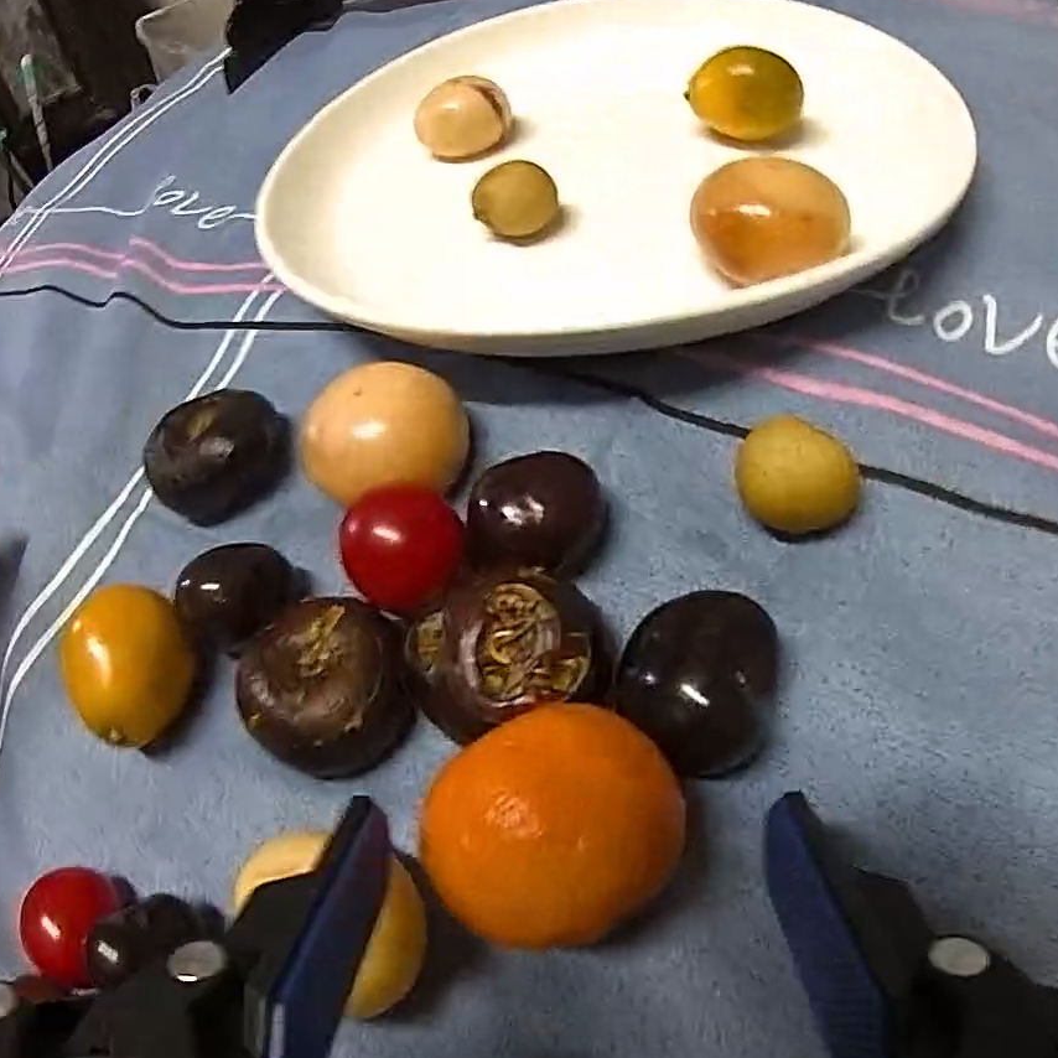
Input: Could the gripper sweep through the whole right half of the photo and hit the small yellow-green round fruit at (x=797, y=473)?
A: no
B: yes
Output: B
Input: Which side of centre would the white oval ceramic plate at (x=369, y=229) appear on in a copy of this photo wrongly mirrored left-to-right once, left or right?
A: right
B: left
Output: A
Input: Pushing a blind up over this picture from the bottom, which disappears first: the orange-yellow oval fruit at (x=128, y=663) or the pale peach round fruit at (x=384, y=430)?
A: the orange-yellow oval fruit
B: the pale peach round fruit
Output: A
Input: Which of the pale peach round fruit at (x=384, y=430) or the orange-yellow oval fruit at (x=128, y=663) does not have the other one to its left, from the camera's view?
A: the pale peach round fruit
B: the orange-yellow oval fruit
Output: B
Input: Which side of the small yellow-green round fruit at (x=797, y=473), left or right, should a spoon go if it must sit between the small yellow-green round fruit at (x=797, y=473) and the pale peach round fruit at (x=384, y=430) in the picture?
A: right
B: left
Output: B
